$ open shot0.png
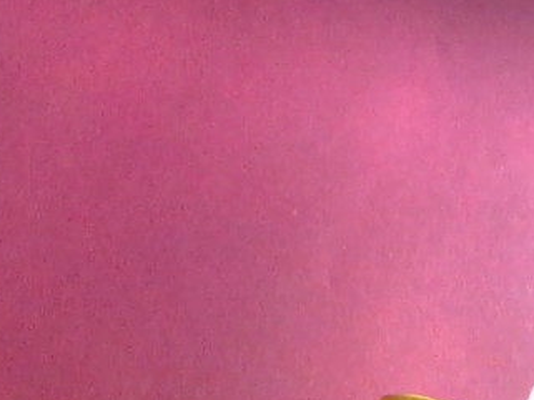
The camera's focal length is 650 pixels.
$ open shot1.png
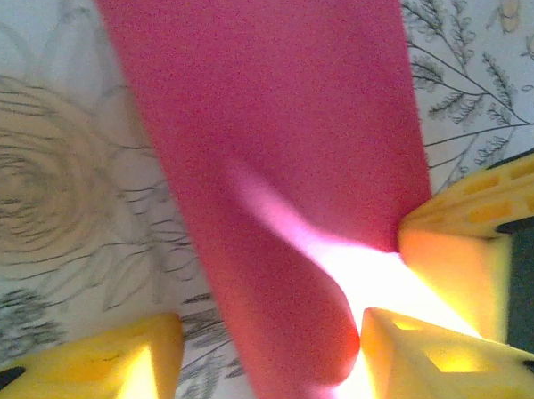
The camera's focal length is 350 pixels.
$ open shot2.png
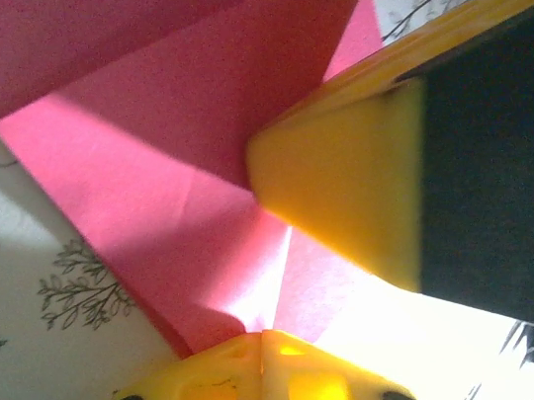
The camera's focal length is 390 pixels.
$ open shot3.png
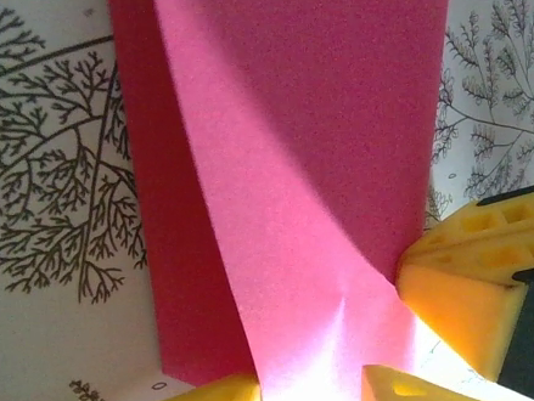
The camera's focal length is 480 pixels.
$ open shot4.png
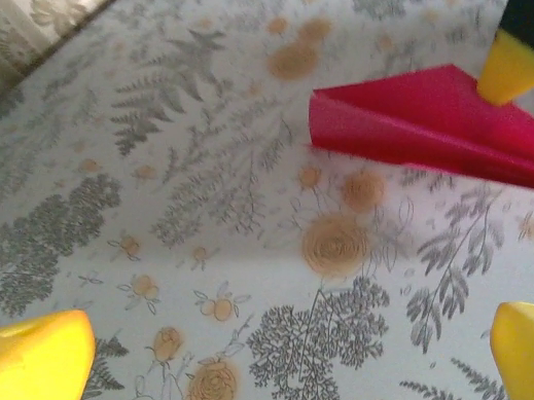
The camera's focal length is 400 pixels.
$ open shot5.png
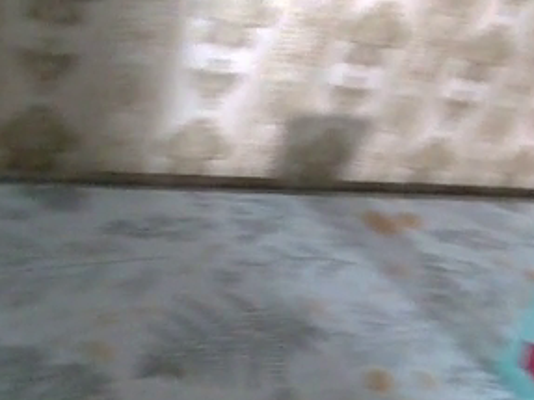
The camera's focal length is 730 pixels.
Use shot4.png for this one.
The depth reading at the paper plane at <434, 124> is 20.9 cm.
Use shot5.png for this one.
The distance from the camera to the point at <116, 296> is 53.2 cm.
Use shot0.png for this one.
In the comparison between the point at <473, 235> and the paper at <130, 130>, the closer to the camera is the paper at <130, 130>.
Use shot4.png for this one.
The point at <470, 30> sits 30.4 cm from the camera.
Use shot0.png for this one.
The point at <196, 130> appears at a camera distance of 12.2 cm.
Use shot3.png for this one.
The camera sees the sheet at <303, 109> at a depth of 11.0 cm.
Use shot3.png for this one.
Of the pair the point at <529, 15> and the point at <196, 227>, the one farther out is the point at <529, 15>.
